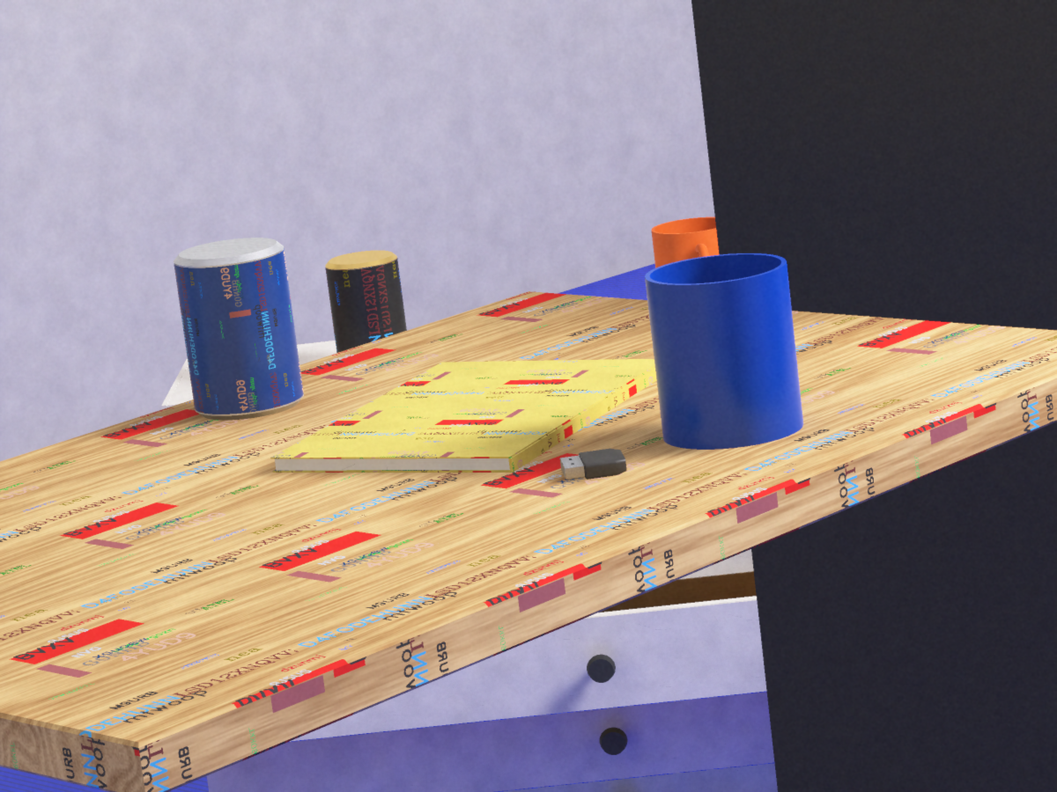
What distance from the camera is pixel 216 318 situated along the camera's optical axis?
242.2 cm

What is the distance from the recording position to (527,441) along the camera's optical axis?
2.24 m

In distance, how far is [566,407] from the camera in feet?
7.60

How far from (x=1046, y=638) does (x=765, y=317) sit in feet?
2.21

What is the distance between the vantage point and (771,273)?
2195mm

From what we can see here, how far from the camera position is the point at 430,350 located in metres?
2.58

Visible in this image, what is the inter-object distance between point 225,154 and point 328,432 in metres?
3.78

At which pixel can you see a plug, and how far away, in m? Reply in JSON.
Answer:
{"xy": [594, 464], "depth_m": 2.170}

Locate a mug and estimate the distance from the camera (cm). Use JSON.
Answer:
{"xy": [724, 351], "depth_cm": 219.1}

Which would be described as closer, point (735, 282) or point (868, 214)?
point (735, 282)

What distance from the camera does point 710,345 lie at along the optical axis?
7.189 ft

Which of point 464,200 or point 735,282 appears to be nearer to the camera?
point 735,282

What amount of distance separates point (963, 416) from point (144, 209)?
385.2cm

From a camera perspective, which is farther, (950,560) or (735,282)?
(950,560)

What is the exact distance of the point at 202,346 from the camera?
2432 mm

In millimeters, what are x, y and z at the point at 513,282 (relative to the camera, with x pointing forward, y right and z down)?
(6532, -27, -202)

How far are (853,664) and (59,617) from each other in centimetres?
105.0

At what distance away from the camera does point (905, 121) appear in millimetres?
2751

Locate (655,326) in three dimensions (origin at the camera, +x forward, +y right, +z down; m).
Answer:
(2.216, 0.077, -0.042)
